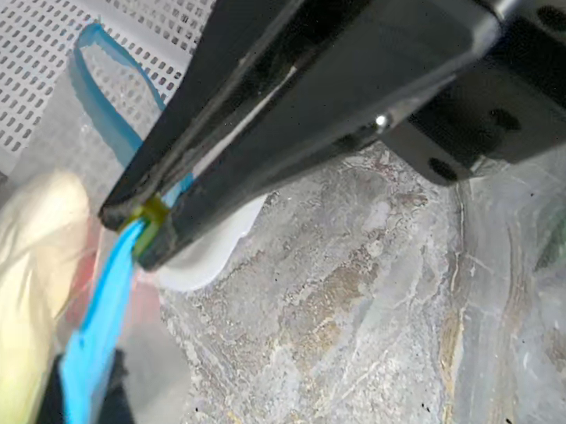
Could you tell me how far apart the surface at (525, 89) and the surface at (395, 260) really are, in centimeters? 42.7
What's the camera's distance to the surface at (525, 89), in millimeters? 132
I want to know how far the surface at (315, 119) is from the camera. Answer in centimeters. 11.1
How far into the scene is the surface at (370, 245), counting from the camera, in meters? 0.549
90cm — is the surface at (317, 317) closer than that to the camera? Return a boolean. true
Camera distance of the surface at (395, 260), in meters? 0.553
